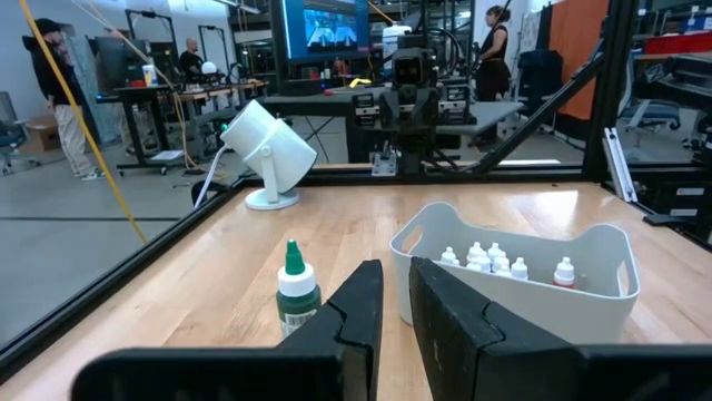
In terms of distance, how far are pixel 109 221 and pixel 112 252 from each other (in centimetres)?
56.6

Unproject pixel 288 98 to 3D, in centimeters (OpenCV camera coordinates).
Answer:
(-22.9, -34.4, 117.0)

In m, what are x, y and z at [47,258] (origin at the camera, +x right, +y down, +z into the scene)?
(-1.824, 0.319, 2.083)

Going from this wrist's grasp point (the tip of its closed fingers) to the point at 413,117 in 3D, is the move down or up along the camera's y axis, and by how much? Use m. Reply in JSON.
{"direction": "up", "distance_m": 0.152}

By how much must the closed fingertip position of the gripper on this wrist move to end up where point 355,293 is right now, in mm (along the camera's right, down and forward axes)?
(-11, 0, -30)

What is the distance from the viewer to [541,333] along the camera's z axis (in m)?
0.06

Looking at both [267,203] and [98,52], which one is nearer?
[267,203]

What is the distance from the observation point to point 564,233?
1.661 ft

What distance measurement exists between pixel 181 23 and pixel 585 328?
399.3cm

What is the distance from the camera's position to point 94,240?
228.4 cm

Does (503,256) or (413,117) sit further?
(413,117)

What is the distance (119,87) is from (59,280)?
2.06 m

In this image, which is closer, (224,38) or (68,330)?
(68,330)

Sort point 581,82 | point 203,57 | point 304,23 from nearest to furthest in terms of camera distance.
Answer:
point 581,82 → point 304,23 → point 203,57

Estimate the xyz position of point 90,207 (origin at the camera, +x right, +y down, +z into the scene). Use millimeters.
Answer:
(-2124, 27, 2820)

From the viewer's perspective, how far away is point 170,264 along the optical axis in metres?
0.48

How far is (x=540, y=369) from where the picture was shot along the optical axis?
0.04 meters

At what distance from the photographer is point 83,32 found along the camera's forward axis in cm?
357.2

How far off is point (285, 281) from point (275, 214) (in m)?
0.38

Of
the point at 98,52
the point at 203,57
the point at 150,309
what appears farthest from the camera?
the point at 203,57

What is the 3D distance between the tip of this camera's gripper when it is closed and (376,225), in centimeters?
45.6

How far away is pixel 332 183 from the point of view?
76.2 centimetres

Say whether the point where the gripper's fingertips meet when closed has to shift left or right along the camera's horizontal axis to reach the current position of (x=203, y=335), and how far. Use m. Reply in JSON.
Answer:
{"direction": "left", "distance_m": 0.163}

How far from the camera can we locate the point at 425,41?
1.962 feet

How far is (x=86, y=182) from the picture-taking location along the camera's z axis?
3492mm

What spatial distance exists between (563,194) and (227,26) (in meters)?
3.82

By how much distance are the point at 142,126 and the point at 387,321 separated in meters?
4.10
